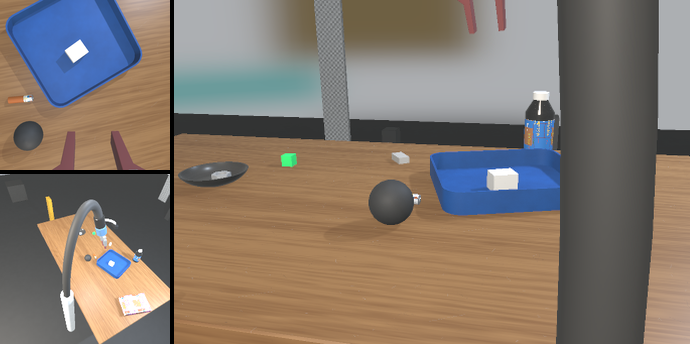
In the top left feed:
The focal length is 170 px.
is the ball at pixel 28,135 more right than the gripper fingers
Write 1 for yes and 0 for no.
0
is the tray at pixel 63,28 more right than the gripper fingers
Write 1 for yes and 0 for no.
0
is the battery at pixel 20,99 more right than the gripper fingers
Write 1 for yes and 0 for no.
0
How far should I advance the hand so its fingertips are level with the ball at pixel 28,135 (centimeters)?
15.0
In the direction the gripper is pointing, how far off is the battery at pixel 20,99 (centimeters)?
20.4
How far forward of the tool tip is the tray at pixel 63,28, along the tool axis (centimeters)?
26.1
